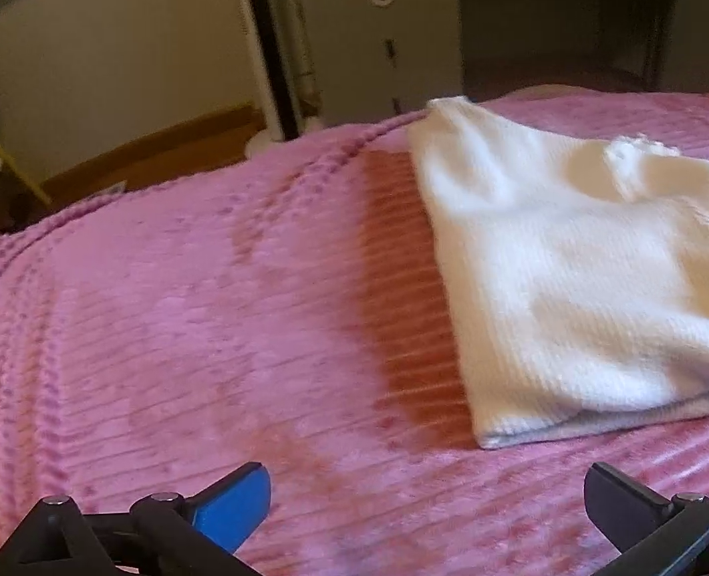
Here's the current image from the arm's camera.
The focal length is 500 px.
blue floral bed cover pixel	Not in the image.
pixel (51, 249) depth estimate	43.5 centimeters.
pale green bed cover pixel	Not visible.
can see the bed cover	Y.
